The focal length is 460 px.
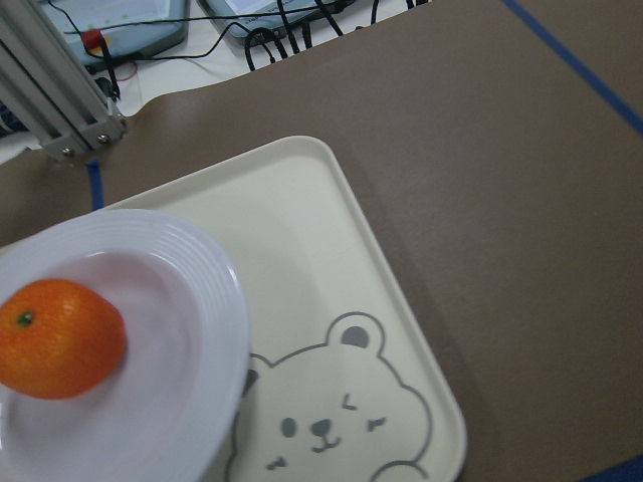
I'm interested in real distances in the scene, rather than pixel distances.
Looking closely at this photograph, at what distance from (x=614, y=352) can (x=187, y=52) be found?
622mm

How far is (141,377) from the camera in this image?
0.292 m

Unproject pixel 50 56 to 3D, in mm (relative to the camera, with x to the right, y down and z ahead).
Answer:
(-207, -139, 352)

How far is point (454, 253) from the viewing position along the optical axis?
300mm

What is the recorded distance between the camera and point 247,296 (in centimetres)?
30.8

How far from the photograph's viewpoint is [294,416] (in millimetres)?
262

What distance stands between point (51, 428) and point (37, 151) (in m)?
0.265

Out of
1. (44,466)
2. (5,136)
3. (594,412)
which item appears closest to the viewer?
(594,412)

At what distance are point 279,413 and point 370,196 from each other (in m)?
0.160

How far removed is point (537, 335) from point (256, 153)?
0.774 feet

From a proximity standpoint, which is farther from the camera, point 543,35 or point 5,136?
point 5,136

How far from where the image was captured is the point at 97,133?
406mm

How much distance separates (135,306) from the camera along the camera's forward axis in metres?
0.320

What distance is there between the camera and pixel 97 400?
28.9 centimetres

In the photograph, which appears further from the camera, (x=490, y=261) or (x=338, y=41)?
(x=338, y=41)

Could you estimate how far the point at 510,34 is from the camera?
1.307 ft

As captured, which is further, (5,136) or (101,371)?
(5,136)

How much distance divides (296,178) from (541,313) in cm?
19.2

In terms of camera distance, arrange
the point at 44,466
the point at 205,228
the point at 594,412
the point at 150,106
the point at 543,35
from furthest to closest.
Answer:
the point at 150,106
the point at 543,35
the point at 205,228
the point at 44,466
the point at 594,412

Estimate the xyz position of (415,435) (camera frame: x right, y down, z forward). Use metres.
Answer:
(0.049, 0.103, 0.245)

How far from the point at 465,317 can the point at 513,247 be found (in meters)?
0.058

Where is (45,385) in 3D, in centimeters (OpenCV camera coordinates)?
(-15.6, 8.2, 26.1)

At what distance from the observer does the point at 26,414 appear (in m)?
0.292
